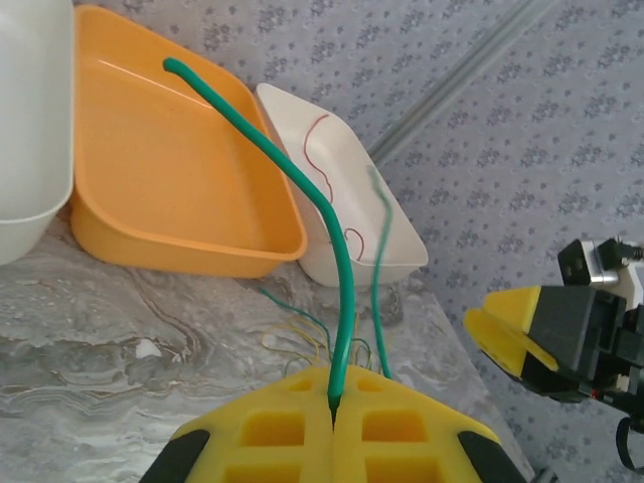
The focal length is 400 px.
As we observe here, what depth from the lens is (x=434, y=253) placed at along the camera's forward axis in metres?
0.87

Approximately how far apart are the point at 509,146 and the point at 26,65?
2.554 ft

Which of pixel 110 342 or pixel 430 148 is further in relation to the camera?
pixel 430 148

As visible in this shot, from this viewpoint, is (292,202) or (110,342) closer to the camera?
(110,342)

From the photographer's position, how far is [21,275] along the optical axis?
1.010 ft

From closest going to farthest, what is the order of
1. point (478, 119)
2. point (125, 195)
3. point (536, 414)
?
1. point (125, 195)
2. point (536, 414)
3. point (478, 119)

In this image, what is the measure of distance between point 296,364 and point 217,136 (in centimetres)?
36.0

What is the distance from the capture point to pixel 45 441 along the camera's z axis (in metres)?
0.26

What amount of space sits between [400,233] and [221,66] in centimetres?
41.1

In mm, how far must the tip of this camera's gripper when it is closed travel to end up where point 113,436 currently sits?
270

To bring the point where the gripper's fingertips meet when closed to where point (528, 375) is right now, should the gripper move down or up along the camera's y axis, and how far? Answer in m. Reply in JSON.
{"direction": "down", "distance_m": 0.073}

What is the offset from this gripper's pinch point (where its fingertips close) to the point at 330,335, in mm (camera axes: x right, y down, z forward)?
(3, 85, 417)

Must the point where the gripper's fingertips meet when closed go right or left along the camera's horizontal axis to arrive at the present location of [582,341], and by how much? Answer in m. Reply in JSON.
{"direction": "right", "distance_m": 0.161}

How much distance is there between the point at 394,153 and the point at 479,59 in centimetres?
26.6

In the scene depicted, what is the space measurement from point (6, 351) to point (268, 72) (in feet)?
1.83

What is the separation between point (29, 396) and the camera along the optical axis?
0.875ft

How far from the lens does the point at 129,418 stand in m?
0.30

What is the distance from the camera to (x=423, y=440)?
64 mm

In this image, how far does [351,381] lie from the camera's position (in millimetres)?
82

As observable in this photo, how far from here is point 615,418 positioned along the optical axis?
0.63 metres

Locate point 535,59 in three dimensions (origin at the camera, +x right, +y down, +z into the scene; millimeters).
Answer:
(407, -355, 761)

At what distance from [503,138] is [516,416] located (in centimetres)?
53.7

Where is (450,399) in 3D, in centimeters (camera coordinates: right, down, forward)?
(19.0, 24.3, 60.5)

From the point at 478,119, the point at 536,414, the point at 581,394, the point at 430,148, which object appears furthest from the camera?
the point at 430,148

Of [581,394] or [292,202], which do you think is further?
[292,202]

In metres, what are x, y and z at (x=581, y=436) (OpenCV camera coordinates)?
(0.431, 0.329, 0.661)

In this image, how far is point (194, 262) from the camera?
375 millimetres
